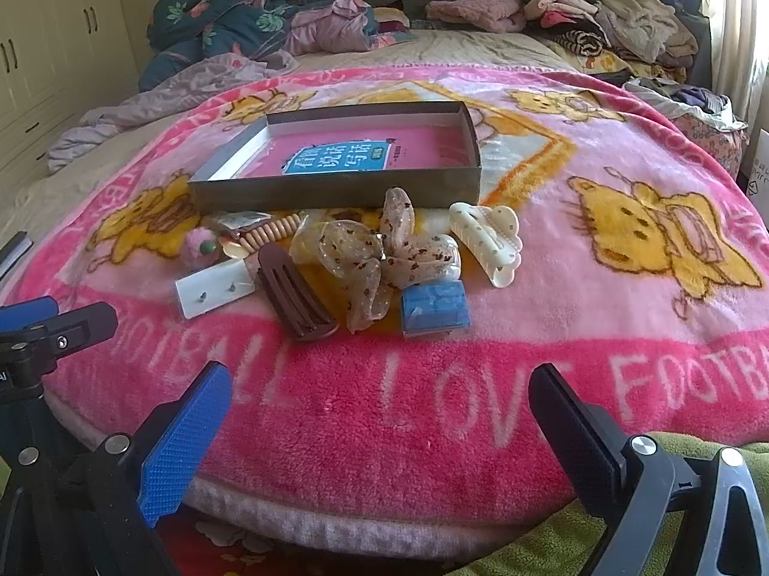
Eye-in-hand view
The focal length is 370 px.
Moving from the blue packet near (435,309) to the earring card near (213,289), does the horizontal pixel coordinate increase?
no

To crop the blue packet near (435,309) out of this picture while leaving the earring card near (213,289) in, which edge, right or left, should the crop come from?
right

